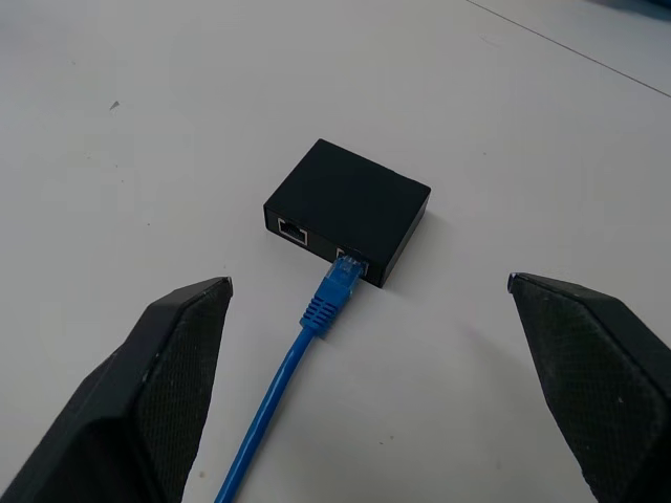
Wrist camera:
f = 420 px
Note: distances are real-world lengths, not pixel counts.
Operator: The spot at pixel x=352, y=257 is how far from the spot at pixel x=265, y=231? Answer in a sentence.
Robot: The actual distance between the spot at pixel x=265, y=231 and the spot at pixel x=352, y=257 is close to 1.7 inches.
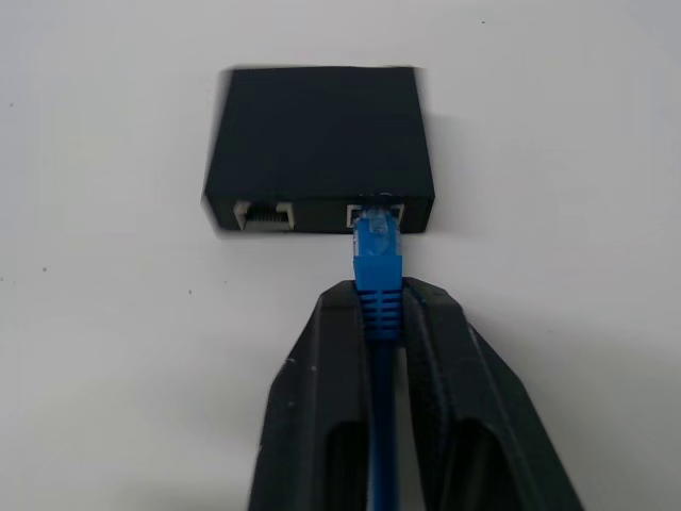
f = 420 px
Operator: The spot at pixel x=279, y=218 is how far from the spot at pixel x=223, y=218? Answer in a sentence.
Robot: The actual distance between the spot at pixel x=223, y=218 and the spot at pixel x=279, y=218 is close to 0.5 inches.
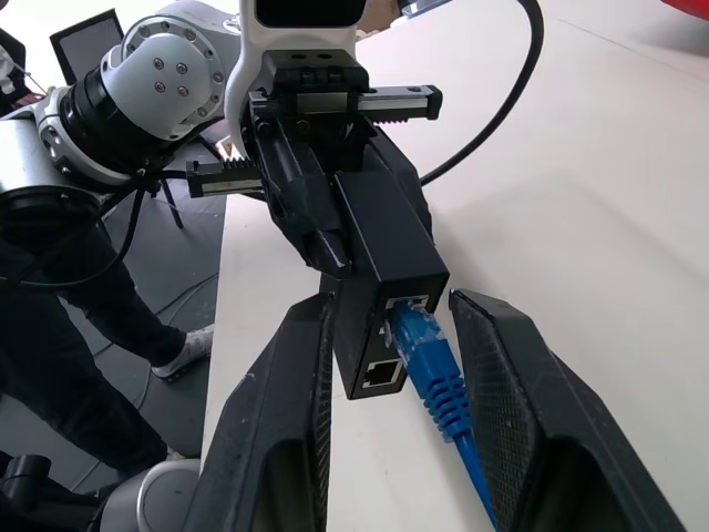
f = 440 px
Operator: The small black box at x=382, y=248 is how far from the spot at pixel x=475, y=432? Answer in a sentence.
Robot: The actual distance between the spot at pixel x=475, y=432 and the small black box at x=382, y=248 is close to 1.7 inches.
